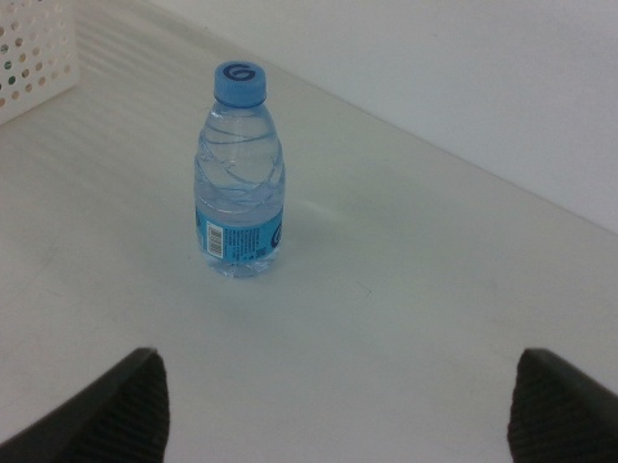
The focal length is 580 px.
the bottle located at x=242, y=174 - width	0.062 metres.
